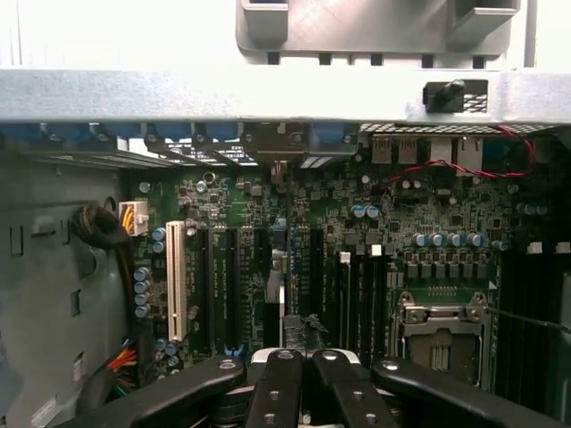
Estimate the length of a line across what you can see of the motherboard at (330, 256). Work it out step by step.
True span ≈ 27.3 cm
Endpoints: (134, 249), (500, 263)
Apparent span = √((500 − 134)² + (263 − 249)²) = 366 px
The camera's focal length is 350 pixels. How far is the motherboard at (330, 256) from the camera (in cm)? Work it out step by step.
Depth = focal length × true span ÷ apparent span = 350 × 27.3 ÷ 366 = 26.1 cm
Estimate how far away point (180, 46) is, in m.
0.264
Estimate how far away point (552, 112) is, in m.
0.106
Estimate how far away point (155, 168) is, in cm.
25.4
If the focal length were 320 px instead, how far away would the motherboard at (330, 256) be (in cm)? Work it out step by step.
Depth = focal length × true span ÷ apparent span = 320 × 27.3 ÷ 366 = 23.9 cm
